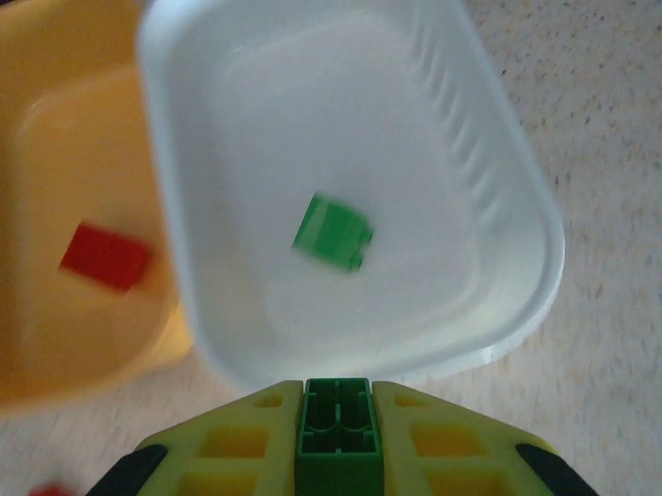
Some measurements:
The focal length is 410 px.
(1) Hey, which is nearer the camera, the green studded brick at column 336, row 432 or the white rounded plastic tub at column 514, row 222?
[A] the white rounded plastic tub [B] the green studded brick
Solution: [B] the green studded brick
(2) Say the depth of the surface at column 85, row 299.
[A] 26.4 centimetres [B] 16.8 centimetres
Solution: [A] 26.4 centimetres
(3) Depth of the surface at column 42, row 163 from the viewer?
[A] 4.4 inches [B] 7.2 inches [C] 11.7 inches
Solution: [C] 11.7 inches
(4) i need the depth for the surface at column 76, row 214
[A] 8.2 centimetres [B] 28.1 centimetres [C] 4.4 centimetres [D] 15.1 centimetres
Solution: [B] 28.1 centimetres
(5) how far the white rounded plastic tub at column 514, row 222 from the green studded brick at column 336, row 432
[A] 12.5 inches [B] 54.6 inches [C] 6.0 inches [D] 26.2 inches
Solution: [C] 6.0 inches
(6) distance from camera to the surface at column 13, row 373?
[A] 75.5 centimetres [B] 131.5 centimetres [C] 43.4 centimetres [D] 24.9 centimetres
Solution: [D] 24.9 centimetres
